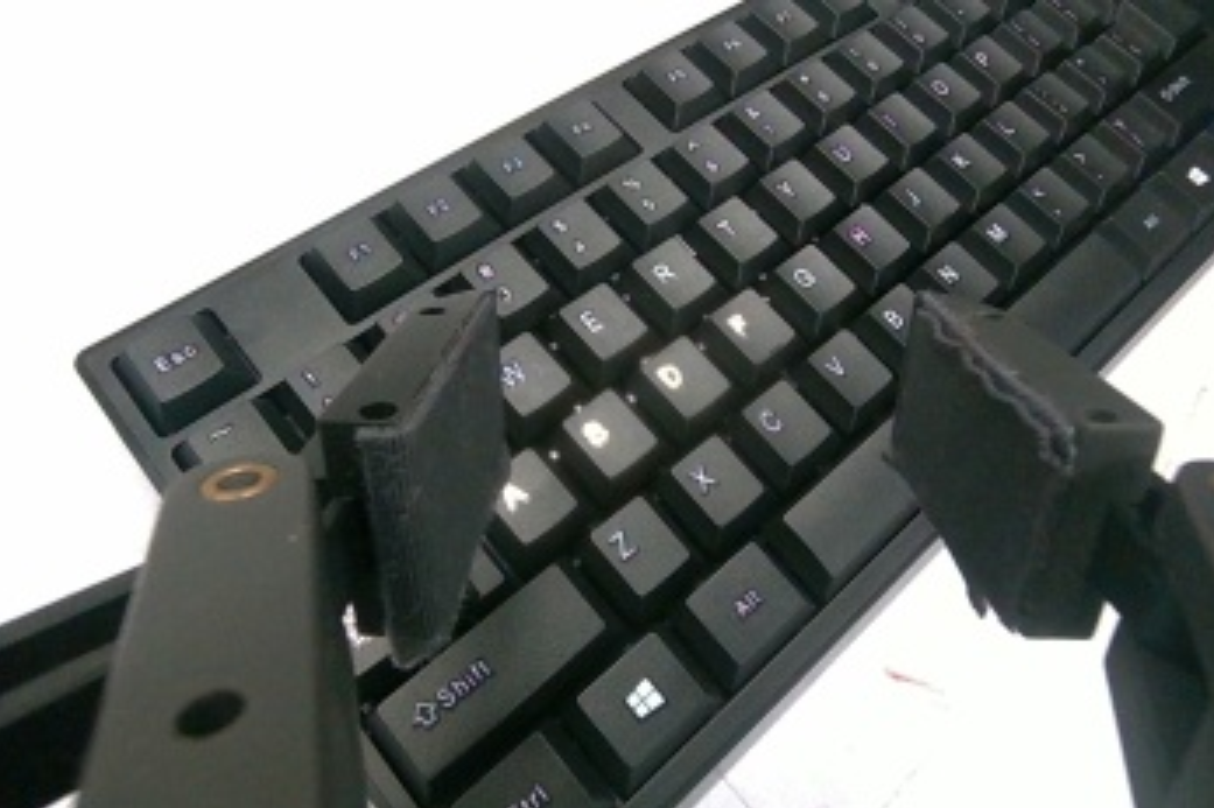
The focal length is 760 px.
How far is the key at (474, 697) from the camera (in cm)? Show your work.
Real span ~ 3.8 cm
Endpoints: (393, 764), (591, 603)
Apparent span = sqrt((591 - 393)**2 + (764 - 603)**2) = 255 px
Depth = focal length * real span / apparent span = 760 * 3.8 / 255 = 11.3 cm
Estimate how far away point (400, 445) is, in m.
0.08
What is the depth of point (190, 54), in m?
0.19
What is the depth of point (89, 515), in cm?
14.0
